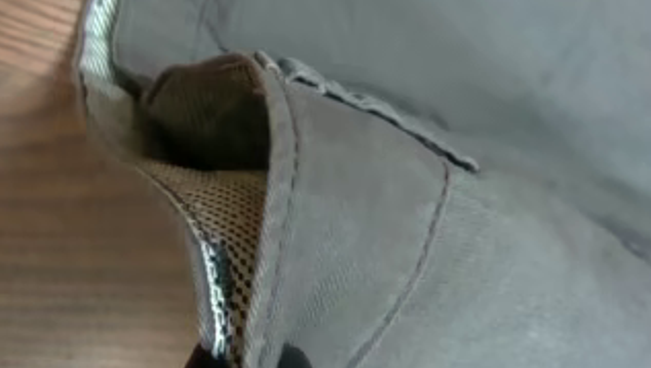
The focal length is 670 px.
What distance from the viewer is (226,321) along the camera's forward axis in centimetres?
8.8

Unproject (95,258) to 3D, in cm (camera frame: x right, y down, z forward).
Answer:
(-9.2, 3.0, 26.1)

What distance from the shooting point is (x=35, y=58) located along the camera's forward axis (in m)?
0.246

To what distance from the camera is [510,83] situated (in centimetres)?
33.4

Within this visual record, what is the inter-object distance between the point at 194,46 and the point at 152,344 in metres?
0.124

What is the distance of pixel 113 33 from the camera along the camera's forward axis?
25.8 cm

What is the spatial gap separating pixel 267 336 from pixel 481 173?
24.7 cm

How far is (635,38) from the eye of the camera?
0.370 metres

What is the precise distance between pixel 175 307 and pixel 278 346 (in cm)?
20.1

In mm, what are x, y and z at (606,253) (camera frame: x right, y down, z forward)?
(139, 34, 351)

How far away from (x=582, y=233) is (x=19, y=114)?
26.7 centimetres

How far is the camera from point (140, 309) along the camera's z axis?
270 millimetres

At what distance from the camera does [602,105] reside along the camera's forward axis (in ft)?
1.174

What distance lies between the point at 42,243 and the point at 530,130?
23.4cm

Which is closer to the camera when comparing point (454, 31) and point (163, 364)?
point (163, 364)

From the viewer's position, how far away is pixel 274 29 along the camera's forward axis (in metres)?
0.286

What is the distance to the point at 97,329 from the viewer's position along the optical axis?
26.3 centimetres

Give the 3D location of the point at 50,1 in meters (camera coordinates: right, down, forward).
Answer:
(-0.108, -0.071, 0.247)
